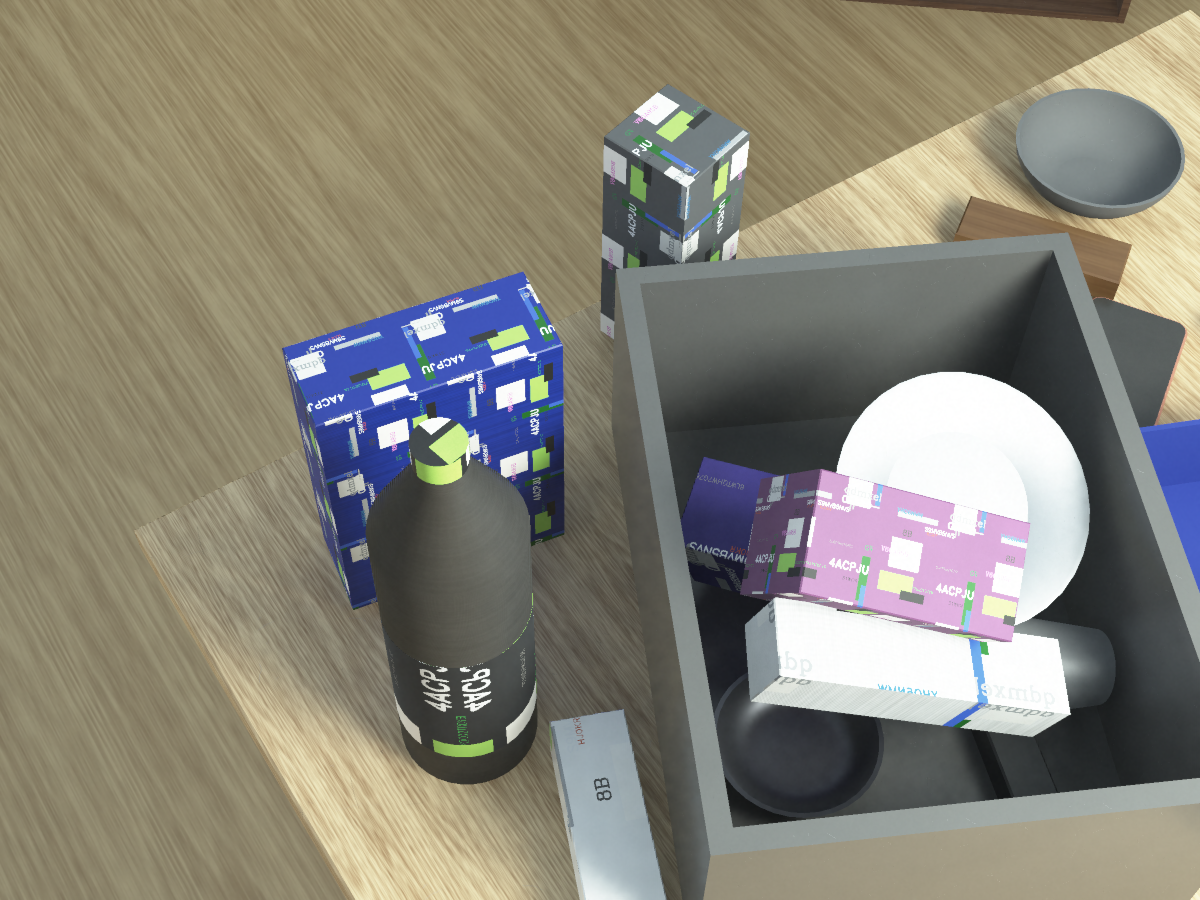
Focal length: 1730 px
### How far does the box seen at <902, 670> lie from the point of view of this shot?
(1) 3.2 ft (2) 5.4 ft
(1)

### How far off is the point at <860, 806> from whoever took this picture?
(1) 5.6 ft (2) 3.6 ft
(2)

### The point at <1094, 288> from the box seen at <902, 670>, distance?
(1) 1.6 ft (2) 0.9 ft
(1)

